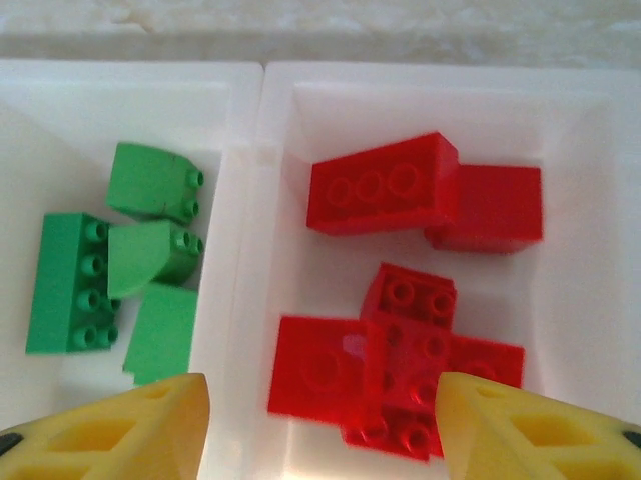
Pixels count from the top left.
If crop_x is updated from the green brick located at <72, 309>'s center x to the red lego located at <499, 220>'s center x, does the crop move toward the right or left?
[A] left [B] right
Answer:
[B] right
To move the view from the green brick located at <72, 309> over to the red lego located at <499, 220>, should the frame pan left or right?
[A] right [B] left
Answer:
[A] right
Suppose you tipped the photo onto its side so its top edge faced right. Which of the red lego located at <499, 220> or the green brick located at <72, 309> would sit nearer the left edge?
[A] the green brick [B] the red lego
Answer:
[A] the green brick
